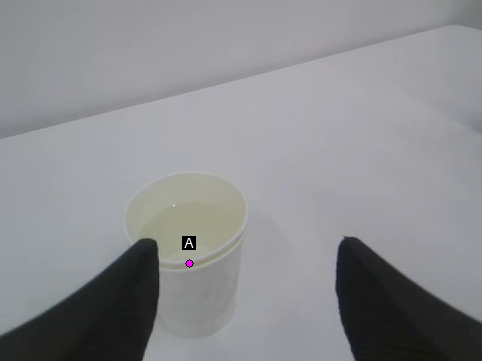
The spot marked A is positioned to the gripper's left.
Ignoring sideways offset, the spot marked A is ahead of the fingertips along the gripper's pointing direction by 5.1 cm.
